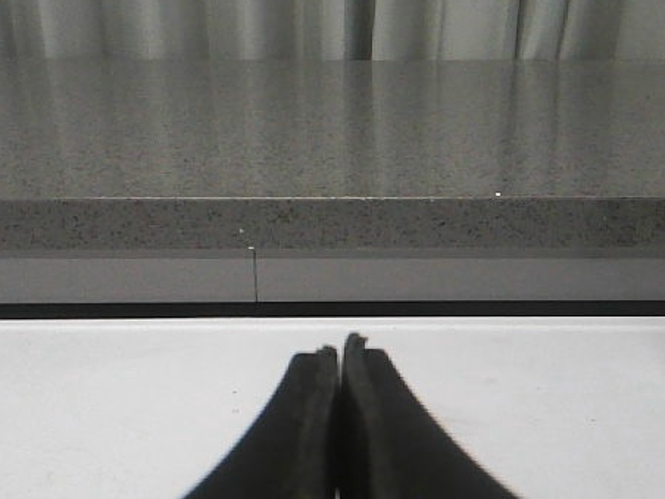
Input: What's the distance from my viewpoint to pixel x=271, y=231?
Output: 51.4 cm
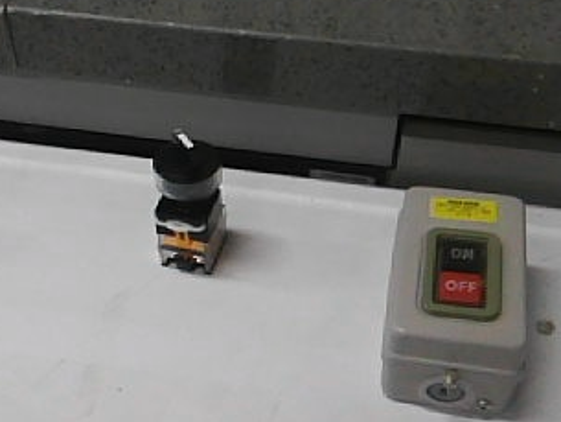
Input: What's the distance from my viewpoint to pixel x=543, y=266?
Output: 49.3 cm
